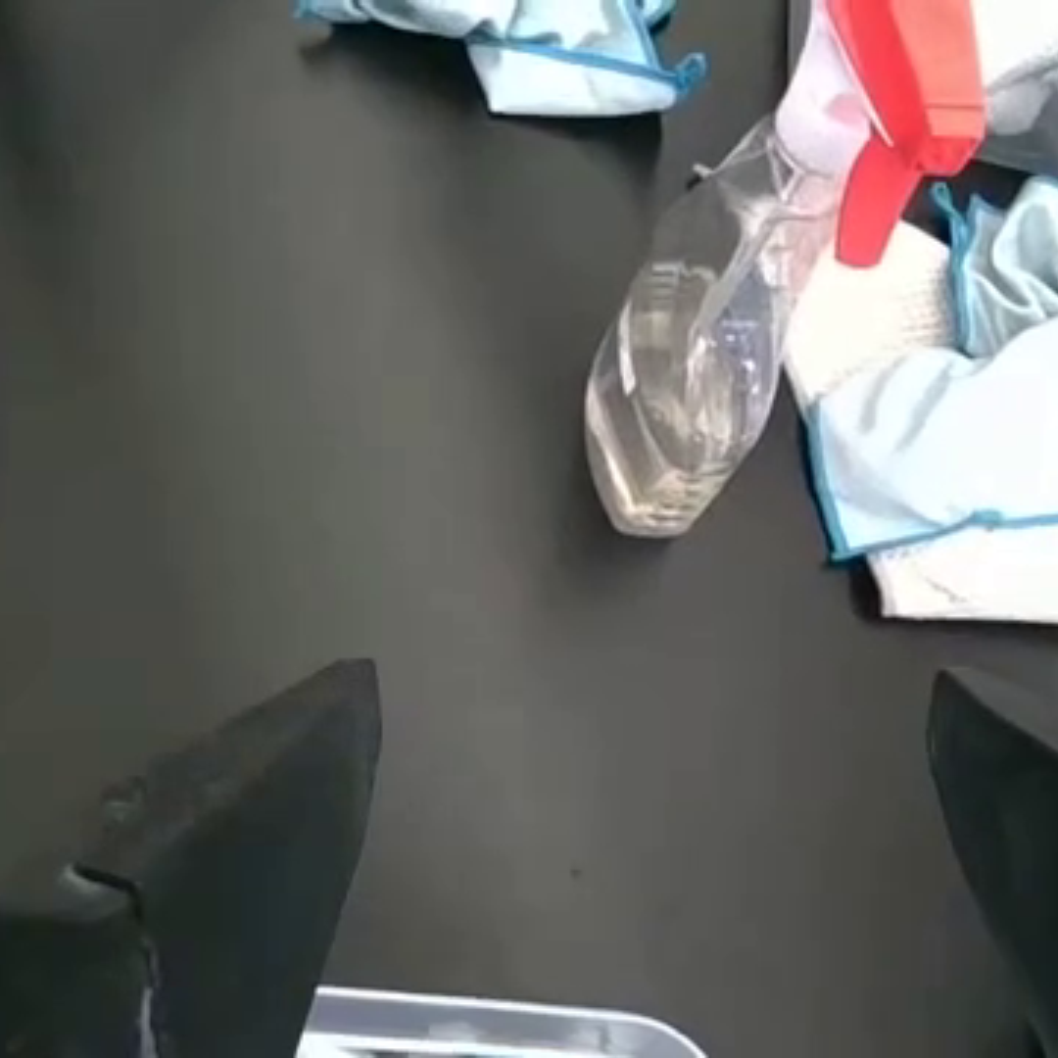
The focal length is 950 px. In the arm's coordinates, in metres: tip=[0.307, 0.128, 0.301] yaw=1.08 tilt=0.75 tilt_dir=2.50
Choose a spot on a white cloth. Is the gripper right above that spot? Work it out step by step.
White cloth: pixel (1056, 574)
Spot straight below the gripper: (501, 857)
Error right in the image ≈ 0.269 m
Error up in the image ≈ 0.135 m
Image right, in the arm's axes = (cos(yaw), sin(yaw)) = (cos(1.08), sin(1.08)) = (0.471, 0.882)
Image up, in the arm's axes = (-sin(yaw), cos(yaw)) = (-0.882, 0.471)
Move = error right × image right + error up × image up = 0.269 × (0.471, 0.882) + 0.135 × (-0.882, 0.471) = (0.008, 0.301) m
Target = tip + move = (0.307, 0.128) + (0.008, 0.301) = (0.315, 0.429) m
Distance to move = √(0.008² + 0.301²) = 0.301 m
Lined up (within 0.02 m)? 0.301 ≥ 0.02, so no
